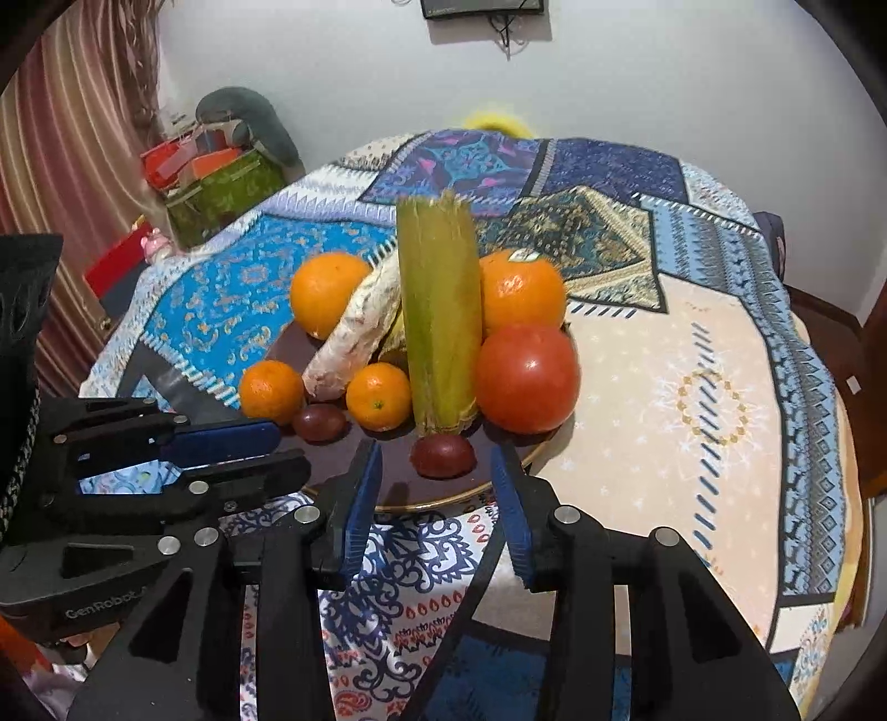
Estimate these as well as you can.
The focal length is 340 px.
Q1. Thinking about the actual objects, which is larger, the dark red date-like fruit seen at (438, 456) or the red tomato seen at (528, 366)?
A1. the red tomato

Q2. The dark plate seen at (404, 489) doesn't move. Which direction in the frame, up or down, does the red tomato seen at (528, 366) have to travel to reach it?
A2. down

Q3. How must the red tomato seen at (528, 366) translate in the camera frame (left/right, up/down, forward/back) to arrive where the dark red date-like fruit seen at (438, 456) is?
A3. 3.6 centimeters to the left, 3.9 centimeters down, 1.2 centimeters forward

